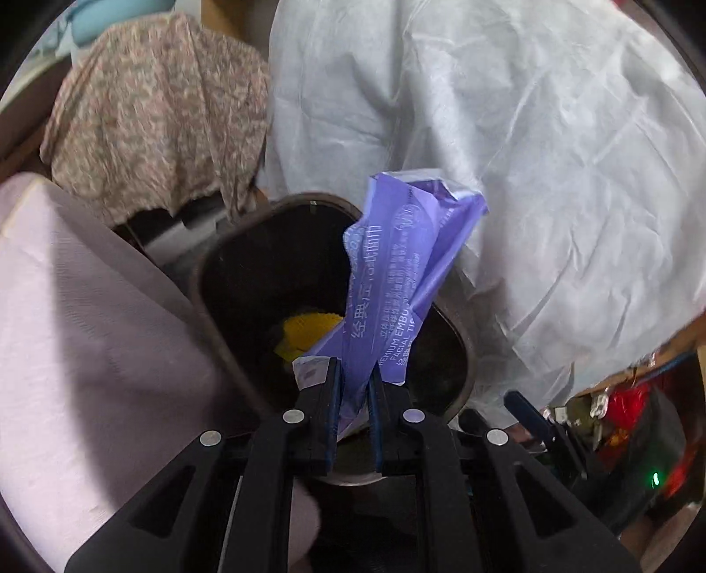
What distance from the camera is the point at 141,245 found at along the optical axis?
664mm

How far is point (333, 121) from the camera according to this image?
33.6 cm

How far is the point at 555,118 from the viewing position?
148mm

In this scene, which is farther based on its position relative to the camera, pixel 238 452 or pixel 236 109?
pixel 236 109

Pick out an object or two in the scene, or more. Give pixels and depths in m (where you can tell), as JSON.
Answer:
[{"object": "pale lilac cloth", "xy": [88, 331]}, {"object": "crumpled purple tissue wrapper", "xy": [397, 273]}, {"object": "large white sheet", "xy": [529, 154], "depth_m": 0.184}, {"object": "dark brown trash bin", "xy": [220, 308]}, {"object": "floral cloth", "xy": [159, 115], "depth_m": 0.370}]

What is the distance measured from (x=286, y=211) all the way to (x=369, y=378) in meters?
0.26

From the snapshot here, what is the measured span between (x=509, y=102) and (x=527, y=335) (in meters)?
0.24

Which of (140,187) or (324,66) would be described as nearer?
(324,66)

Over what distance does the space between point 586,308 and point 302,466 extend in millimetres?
281

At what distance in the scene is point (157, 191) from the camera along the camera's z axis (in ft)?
1.67

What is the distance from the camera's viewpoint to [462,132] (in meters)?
0.21

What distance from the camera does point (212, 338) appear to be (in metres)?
0.22

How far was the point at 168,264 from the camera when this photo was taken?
0.79m

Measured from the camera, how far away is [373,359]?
10.4 centimetres

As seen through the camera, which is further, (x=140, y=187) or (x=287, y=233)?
(x=140, y=187)

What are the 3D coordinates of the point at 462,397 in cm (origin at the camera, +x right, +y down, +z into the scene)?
(10.5, 9.9, 23.5)

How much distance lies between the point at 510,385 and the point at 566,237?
216mm

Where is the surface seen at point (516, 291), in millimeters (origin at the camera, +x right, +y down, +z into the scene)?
(169, -4, 246)
